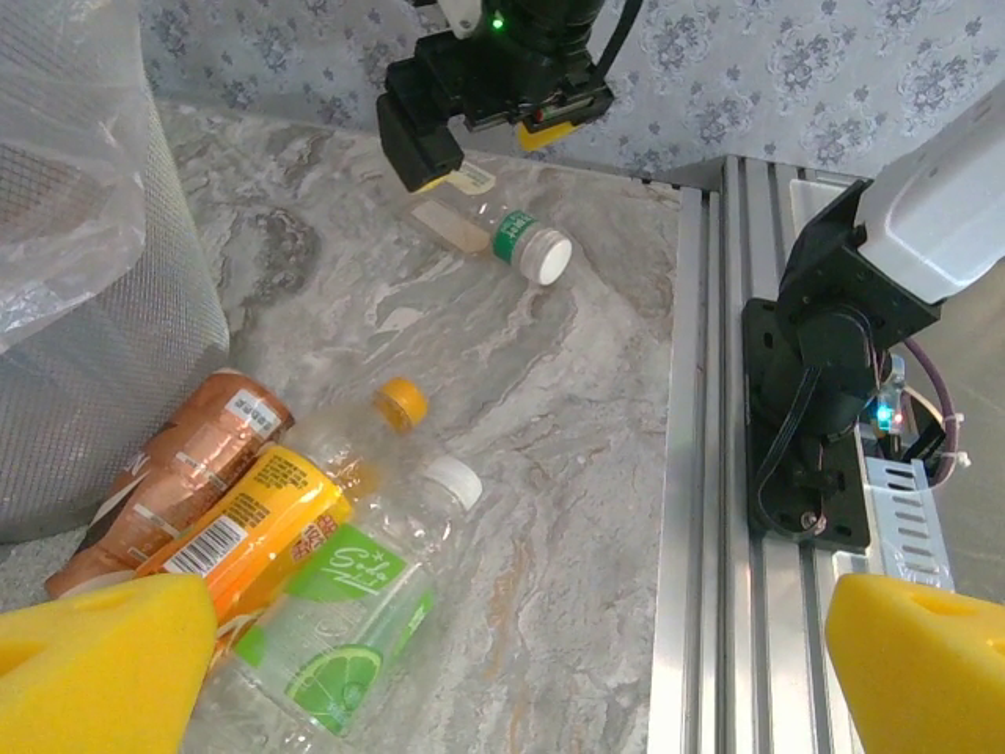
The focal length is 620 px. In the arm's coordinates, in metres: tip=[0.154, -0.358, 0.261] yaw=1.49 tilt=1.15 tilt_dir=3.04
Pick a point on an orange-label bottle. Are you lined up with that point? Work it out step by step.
Orange-label bottle: pixel (259, 527)
Where the gripper would land, going straight down: below the picture
Gap right in the picture ≈ -0.114 m
Gap up in the picture ≈ 0.098 m
Picture right, in the arm's axes = (cos(yaw), sin(yaw)) = (cos(1.49), sin(1.49)) = (0.081, 0.997)
Picture up, in the arm's axes = (-sin(yaw), cos(yaw)) = (-0.997, 0.081)
Move = gap right × picture right + gap up × picture up = -0.114 × (0.081, 0.997) + 0.098 × (-0.997, 0.081) = (-0.107, -0.106) m
Goal = tip + move = (0.154, -0.358) + (-0.107, -0.106) = (0.047, -0.464) m
Length of the move = √((-0.107)² + (-0.106)²) = 0.151 m
Lined up (within 0.02 m)? 0.151 ≥ 0.02, so no
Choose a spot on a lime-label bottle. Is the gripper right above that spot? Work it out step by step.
Lime-label bottle: pixel (338, 603)
Where the gripper would land, going straight down: below the picture
Gap right in the picture ≈ -0.071 m
Gap up in the picture ≈ 0.064 m
Picture right, in the arm's axes = (cos(yaw), sin(yaw)) = (cos(1.49), sin(1.49)) = (0.081, 0.997)
Picture up, in the arm's axes = (-sin(yaw), cos(yaw)) = (-0.997, 0.081)
Move = gap right × picture right + gap up × picture up = -0.071 × (0.081, 0.997) + 0.064 × (-0.997, 0.081) = (-0.070, -0.066) m
Goal = tip + move = (0.154, -0.358) + (-0.070, -0.066) = (0.084, -0.424) m
Length of the move = √((-0.070)² + (-0.066)²) = 0.096 m
Lined up (within 0.02 m)? 0.096 ≥ 0.02, so no
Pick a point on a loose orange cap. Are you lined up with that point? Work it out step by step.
Loose orange cap: pixel (404, 402)
Where the gripper would land, going straight down: below the picture
Gap right in the picture ≈ -0.058 m
Gap up in the picture ≈ 0.185 m
Picture right, in the arm's axes = (cos(yaw), sin(yaw)) = (cos(1.49), sin(1.49)) = (0.081, 0.997)
Picture up, in the arm's axes = (-sin(yaw), cos(yaw)) = (-0.997, 0.081)
Move = gap right × picture right + gap up × picture up = -0.058 × (0.081, 0.997) + 0.185 × (-0.997, 0.081) = (-0.189, -0.043) m
Goal = tip + move = (0.154, -0.358) + (-0.189, -0.043) = (-0.035, -0.401) m
Length of the move = √((-0.189)² + (-0.043)²) = 0.194 m
Lined up (within 0.02 m)? 0.194 ≥ 0.02, so no
